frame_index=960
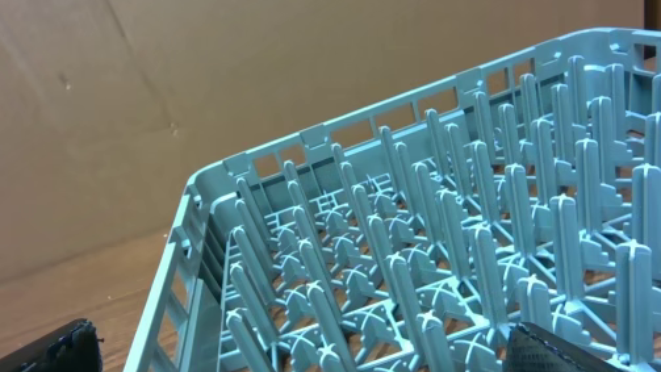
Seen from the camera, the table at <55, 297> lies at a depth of 0.55 m.
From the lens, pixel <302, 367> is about 0.31 m away.
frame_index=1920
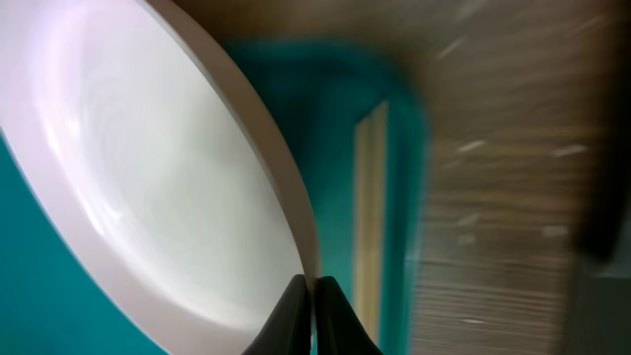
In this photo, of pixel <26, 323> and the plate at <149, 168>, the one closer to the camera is the plate at <149, 168>.
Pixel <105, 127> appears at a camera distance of 0.13 m.
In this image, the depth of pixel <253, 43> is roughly 0.16 m.
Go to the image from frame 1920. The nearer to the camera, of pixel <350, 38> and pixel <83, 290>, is pixel <350, 38>.
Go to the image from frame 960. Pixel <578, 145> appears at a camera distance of 0.31 m.
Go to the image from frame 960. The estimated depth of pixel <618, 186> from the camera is 0.40 m.
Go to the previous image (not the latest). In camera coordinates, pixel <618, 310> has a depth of 0.24 m.
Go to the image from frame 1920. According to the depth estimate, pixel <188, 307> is 0.14 m from the camera.
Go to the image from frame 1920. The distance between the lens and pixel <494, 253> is 0.17 m.
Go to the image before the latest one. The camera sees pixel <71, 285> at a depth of 0.57 m.
